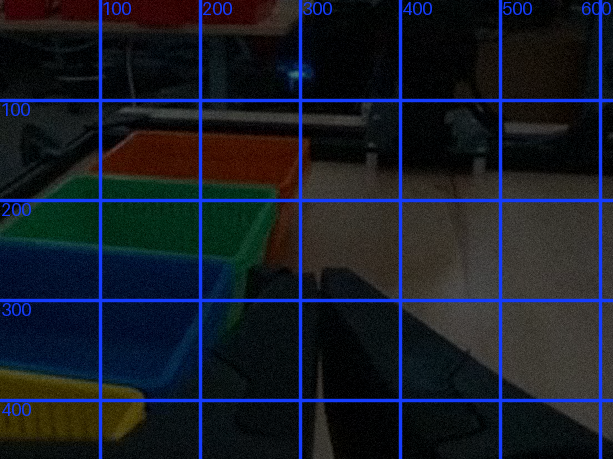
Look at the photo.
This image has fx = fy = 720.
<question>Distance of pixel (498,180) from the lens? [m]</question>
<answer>approx. 0.734 m</answer>
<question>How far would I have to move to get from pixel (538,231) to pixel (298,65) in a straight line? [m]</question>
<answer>approx. 2.615 m</answer>
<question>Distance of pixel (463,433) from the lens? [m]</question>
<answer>approx. 0.062 m</answer>
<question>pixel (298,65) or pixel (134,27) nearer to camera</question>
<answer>pixel (134,27)</answer>
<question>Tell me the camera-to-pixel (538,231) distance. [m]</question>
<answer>approx. 0.617 m</answer>
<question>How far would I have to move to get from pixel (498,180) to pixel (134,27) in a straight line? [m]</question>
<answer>approx. 1.635 m</answer>
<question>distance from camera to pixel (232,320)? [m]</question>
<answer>approx. 0.393 m</answer>
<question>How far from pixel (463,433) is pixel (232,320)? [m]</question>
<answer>approx. 0.337 m</answer>
